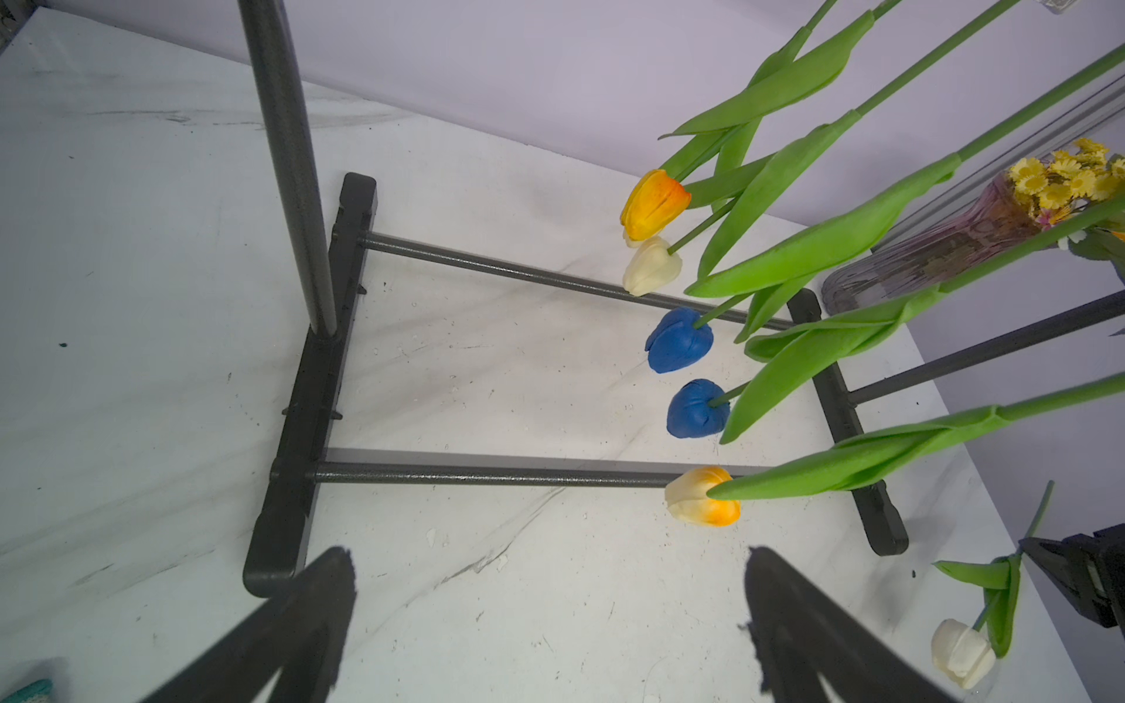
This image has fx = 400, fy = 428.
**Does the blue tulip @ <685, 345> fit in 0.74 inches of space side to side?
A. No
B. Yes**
A

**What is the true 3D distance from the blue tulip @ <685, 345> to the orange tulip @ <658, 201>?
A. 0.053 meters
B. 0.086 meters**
B

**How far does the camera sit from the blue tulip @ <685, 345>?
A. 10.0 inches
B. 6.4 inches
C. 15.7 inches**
A

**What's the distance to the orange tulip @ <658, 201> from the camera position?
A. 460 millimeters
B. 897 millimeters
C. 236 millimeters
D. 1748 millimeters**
C

